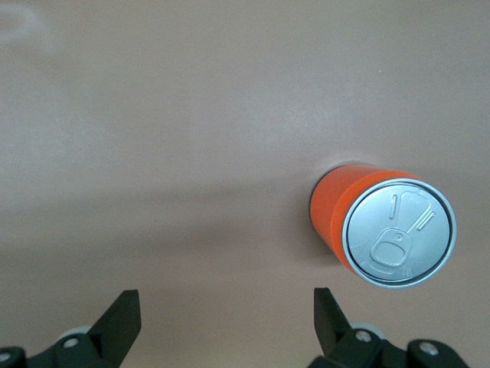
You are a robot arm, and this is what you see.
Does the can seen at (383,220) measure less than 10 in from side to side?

yes

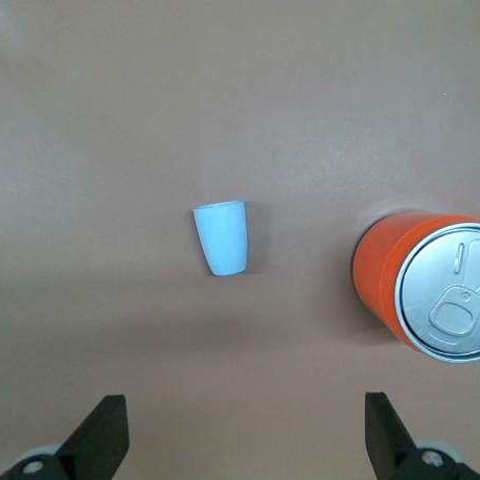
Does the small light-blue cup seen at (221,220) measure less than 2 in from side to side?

no

